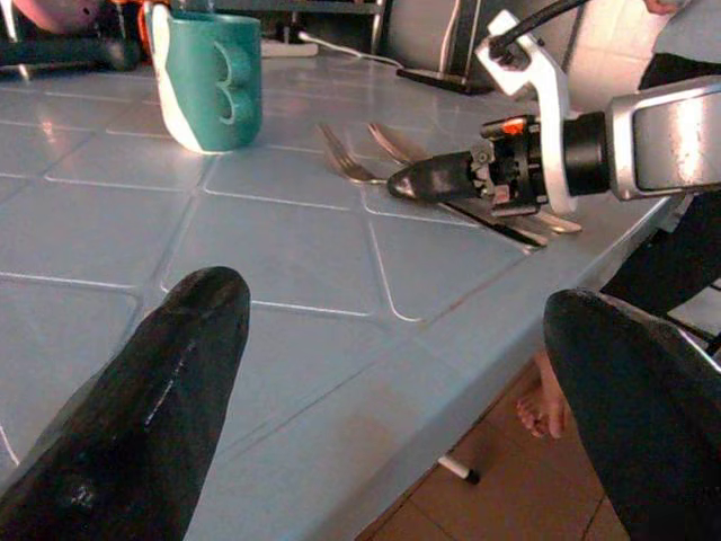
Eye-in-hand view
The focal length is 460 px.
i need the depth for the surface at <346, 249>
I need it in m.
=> around 0.248 m
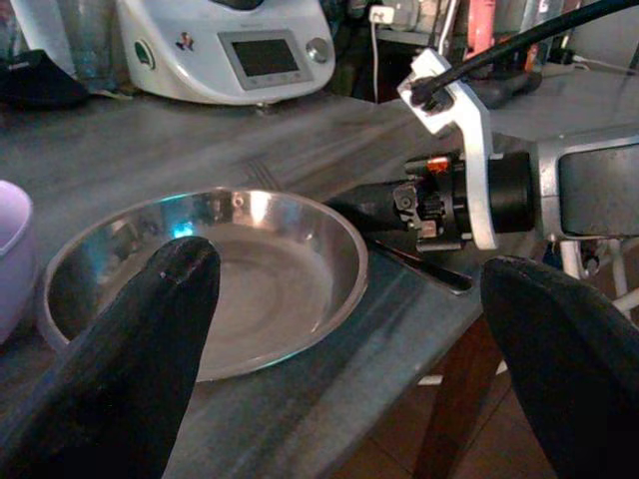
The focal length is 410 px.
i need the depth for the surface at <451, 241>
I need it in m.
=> around 0.225 m
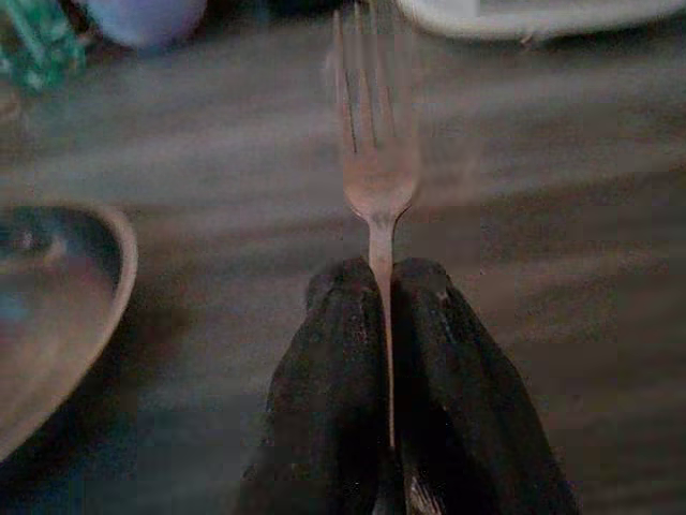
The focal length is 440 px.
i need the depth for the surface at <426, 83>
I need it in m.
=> around 0.286 m
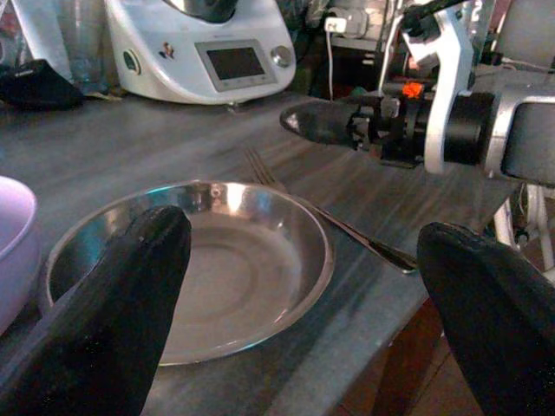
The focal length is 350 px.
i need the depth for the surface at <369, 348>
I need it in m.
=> around 0.180 m
